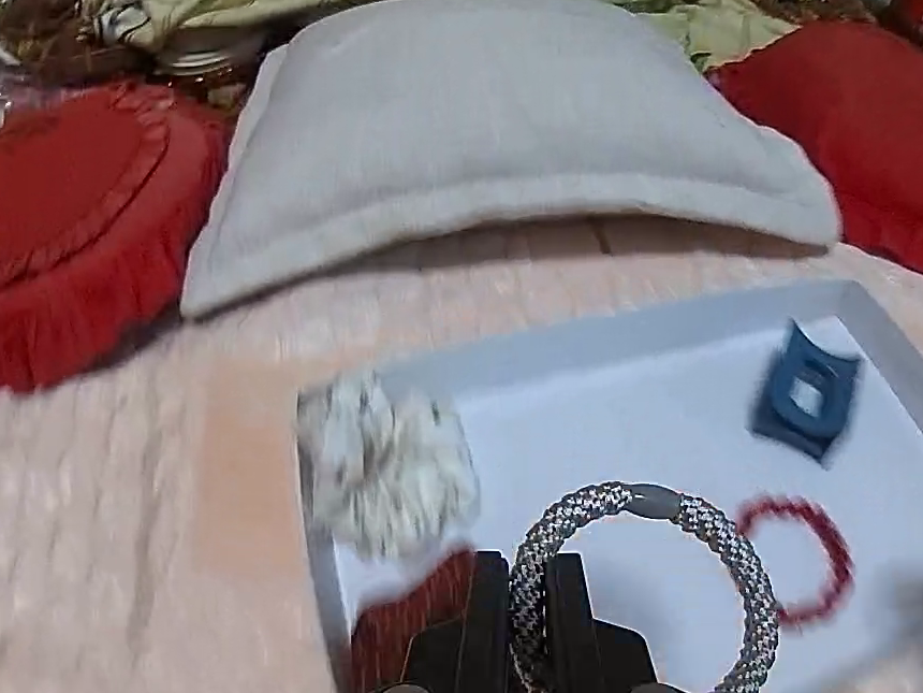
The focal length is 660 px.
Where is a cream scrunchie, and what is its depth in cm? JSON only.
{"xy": [383, 458], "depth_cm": 27.9}
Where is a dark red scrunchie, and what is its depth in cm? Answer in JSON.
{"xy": [410, 608], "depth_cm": 24.3}
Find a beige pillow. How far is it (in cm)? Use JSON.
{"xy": [496, 135], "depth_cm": 36.1}
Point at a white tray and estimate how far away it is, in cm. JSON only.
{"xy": [916, 372], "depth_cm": 34.1}
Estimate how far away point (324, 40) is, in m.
0.43
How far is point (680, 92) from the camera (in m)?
0.39
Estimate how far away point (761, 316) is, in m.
0.37
